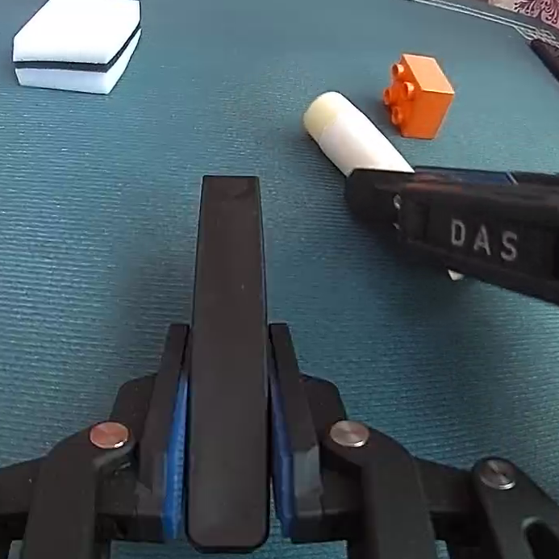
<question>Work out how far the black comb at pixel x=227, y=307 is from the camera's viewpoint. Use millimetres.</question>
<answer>107 millimetres</answer>
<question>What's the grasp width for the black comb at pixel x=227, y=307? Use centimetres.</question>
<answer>1.7 centimetres</answer>
